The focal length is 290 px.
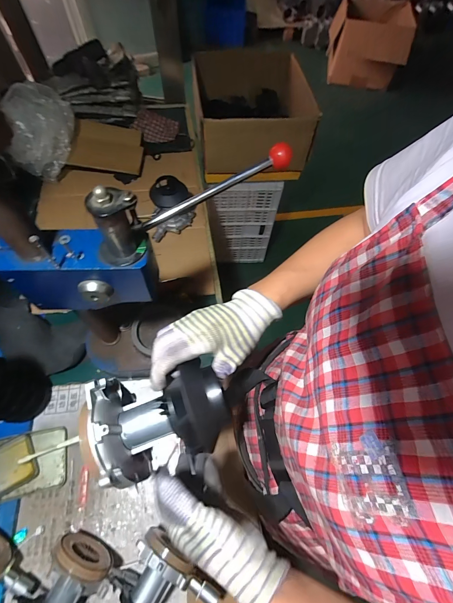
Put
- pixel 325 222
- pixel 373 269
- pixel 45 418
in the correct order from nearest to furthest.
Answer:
pixel 373 269, pixel 45 418, pixel 325 222

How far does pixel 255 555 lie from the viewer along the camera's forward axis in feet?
0.900

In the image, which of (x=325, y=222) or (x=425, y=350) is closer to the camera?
(x=425, y=350)

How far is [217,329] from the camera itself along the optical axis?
1.008 ft

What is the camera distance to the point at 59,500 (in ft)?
1.867

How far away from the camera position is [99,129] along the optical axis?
104.2 centimetres

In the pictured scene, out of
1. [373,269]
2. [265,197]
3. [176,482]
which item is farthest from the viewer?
[265,197]

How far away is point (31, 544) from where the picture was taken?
0.537 metres

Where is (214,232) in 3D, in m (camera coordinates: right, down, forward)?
(-0.058, -0.345, 1.438)

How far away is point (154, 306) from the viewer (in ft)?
2.245

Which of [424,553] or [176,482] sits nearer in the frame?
[424,553]

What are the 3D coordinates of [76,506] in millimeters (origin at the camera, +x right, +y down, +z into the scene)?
(-300, 408, 565)

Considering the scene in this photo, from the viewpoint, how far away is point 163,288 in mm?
757

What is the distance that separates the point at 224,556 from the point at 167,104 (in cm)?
149.6

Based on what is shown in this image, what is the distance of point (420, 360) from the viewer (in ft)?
0.560

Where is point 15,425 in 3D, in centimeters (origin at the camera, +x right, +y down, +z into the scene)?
(-46.1, 27.2, 62.1)

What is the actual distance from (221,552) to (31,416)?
0.563 m

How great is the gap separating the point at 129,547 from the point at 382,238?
2.233 feet

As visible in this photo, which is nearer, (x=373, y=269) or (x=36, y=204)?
(x=373, y=269)

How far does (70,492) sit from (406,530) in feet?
2.130

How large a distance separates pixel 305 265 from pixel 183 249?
1.850 feet

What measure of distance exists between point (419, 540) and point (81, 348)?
27.72 inches

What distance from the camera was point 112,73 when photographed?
984mm
